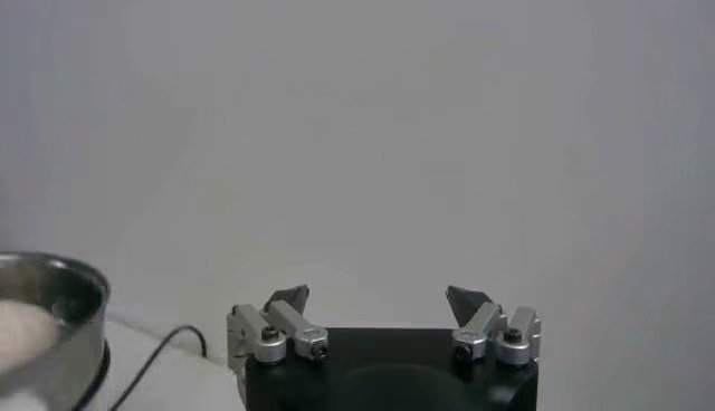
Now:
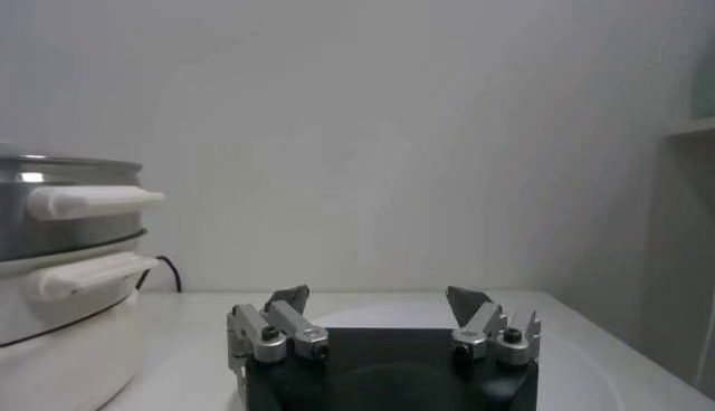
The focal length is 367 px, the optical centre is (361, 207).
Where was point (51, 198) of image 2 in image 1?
out of view
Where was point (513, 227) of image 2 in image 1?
out of view
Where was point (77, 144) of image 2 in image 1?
[133, 181]
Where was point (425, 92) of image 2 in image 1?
[540, 202]
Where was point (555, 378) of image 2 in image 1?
out of view
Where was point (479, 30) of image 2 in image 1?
[658, 122]
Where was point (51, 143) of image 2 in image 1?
[113, 175]
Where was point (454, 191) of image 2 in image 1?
[553, 348]
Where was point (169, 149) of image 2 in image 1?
[212, 206]
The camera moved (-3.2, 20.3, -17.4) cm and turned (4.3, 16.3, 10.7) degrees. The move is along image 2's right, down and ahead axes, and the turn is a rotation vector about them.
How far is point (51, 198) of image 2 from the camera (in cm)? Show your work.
Same point in image 1: out of view, so can't triangulate
Estimated depth ~ 25.9 cm
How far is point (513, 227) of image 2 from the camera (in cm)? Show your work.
Same point in image 1: out of view, so can't triangulate
Estimated depth ~ 66.8 cm
